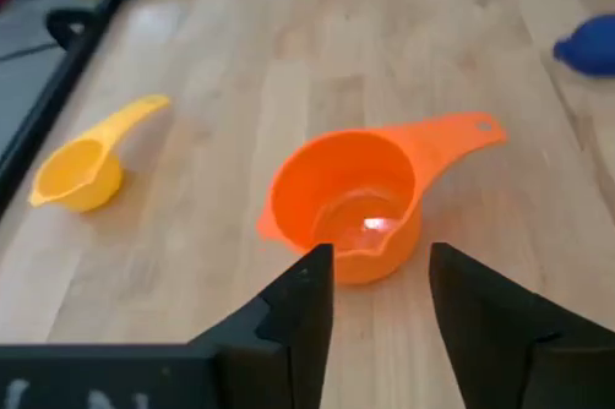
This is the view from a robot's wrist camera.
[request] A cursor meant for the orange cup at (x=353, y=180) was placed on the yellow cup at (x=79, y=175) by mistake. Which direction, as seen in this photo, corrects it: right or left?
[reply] right
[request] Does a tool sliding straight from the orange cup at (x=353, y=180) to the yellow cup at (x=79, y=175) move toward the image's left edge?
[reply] yes
